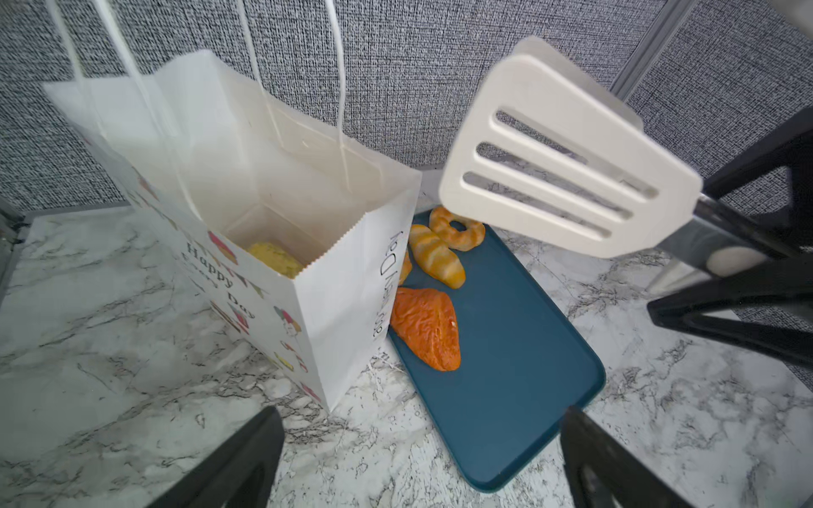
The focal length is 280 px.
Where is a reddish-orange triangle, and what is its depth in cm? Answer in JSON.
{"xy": [424, 320], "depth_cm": 37.6}
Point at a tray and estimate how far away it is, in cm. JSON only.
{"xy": [529, 371], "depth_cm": 40.9}
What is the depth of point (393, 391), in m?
0.367
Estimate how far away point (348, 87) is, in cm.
48.8
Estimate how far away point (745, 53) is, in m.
0.525
